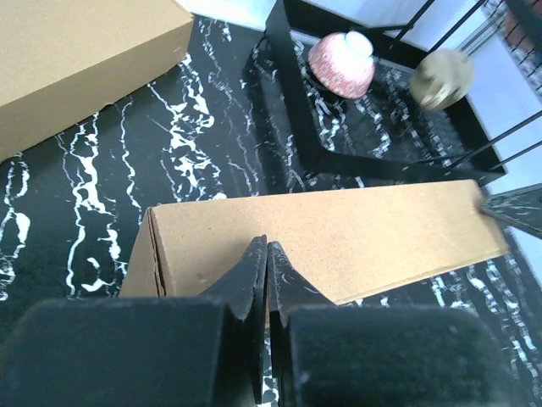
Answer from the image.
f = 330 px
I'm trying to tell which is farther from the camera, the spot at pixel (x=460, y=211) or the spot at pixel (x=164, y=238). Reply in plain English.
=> My answer is the spot at pixel (x=460, y=211).
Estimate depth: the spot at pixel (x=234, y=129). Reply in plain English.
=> Roughly 428 millimetres.
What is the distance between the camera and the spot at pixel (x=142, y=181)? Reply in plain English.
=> Roughly 340 millimetres.
